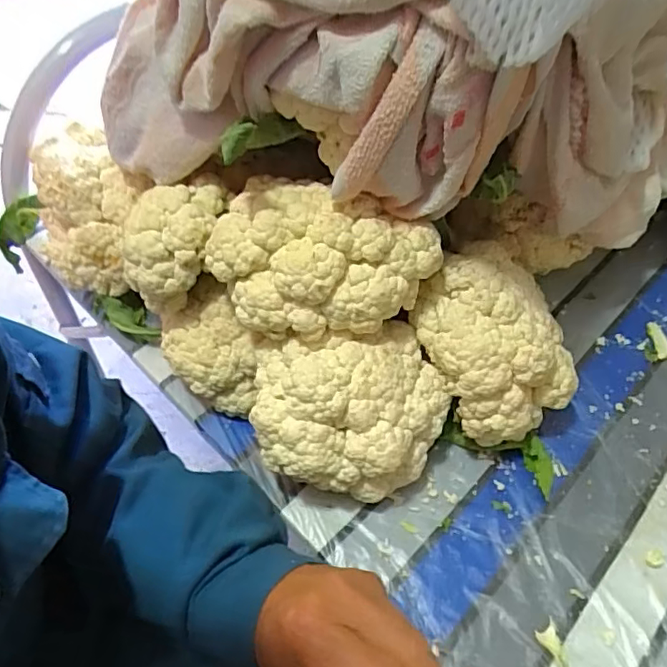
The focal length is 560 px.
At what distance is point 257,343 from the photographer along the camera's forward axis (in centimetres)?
47.8

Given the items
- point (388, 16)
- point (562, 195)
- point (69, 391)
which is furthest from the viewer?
point (562, 195)

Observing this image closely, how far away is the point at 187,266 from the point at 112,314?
0.526ft

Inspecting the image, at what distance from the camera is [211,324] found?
1.581 feet

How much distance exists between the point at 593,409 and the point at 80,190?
53.0 centimetres

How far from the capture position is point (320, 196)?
412 mm

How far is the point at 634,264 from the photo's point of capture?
67.7 centimetres

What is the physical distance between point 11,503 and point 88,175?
36.0 cm

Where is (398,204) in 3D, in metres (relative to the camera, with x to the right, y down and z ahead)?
(0.047, -0.094, 0.408)

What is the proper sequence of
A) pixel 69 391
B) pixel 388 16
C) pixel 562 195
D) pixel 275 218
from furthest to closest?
pixel 562 195
pixel 275 218
pixel 69 391
pixel 388 16

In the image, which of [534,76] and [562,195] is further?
[562,195]

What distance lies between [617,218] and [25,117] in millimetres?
597

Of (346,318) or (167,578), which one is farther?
(346,318)

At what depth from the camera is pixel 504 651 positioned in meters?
0.417

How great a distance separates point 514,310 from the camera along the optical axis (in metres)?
0.447

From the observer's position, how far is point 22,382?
30.9cm

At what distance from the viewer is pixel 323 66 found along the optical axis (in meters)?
0.326

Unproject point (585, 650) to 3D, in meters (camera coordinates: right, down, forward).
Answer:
(0.188, 0.236, 0.419)

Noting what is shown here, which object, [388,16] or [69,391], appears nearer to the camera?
[388,16]

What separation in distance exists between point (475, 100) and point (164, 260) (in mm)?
254

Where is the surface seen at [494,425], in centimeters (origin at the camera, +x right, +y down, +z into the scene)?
(13.3, 7.6, 46.3)

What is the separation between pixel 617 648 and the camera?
421 mm

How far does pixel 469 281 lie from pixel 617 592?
273 mm
